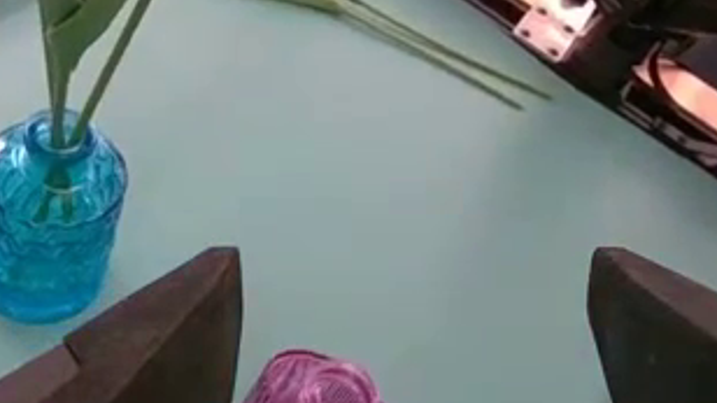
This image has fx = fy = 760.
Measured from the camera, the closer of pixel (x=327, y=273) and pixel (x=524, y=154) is pixel (x=327, y=273).
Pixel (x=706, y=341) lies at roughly 78 mm from the camera.
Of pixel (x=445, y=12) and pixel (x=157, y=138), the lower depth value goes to pixel (x=157, y=138).
